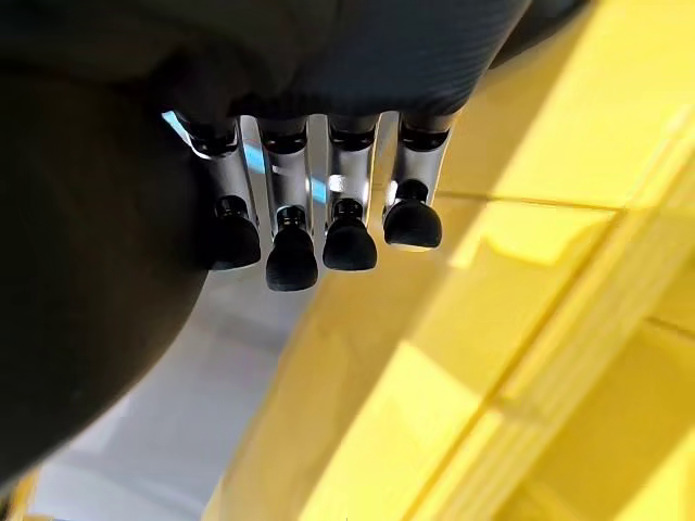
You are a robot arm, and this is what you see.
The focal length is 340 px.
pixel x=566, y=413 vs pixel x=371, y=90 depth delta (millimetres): 138
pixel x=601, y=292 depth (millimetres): 177
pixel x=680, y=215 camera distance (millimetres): 164
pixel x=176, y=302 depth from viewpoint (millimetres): 80
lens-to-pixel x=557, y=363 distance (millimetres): 190
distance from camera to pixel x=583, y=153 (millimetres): 198
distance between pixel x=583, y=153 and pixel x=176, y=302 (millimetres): 229
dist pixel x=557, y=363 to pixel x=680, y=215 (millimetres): 92
